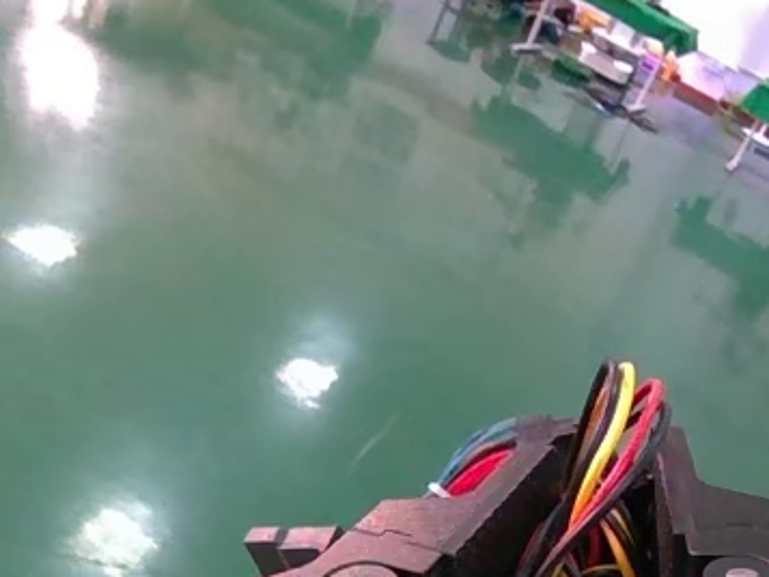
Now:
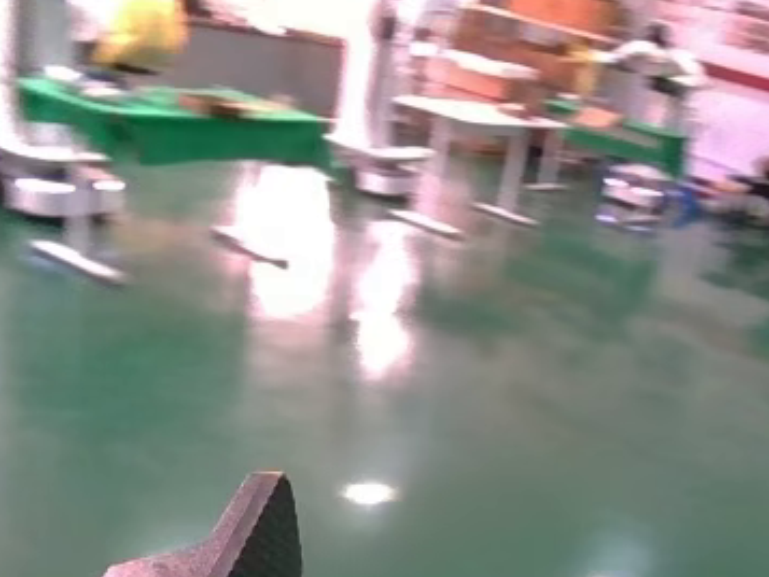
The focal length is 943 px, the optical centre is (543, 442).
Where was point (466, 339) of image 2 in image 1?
[156, 73]
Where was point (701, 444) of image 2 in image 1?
[405, 220]
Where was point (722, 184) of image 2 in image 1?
out of view
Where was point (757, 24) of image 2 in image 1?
out of view
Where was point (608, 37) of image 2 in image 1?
out of view
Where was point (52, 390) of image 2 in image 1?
out of view
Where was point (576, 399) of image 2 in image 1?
[273, 156]
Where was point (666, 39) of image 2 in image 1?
out of view
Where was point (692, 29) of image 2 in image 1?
out of view
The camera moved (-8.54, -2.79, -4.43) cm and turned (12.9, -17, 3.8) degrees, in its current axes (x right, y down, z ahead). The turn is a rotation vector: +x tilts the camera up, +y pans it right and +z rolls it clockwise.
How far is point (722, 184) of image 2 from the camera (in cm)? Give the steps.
Same point in image 1: out of view, so can't triangulate
Depth by eye ≈ 849.0 cm
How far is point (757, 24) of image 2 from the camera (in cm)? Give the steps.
Same point in image 1: out of view, so can't triangulate
Depth by eye ≈ 845.0 cm
